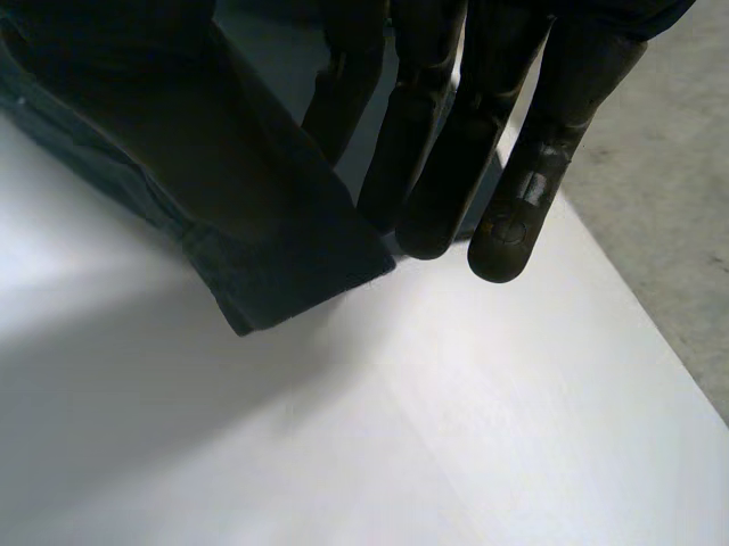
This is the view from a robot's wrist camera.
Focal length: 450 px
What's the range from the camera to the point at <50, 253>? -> 17.1 cm.
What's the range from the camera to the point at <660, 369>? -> 55.6 cm.
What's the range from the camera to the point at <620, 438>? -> 39.0 cm.
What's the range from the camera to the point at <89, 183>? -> 19.4 cm.
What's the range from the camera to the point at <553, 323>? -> 41.2 cm.
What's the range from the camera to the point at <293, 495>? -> 18.2 cm.
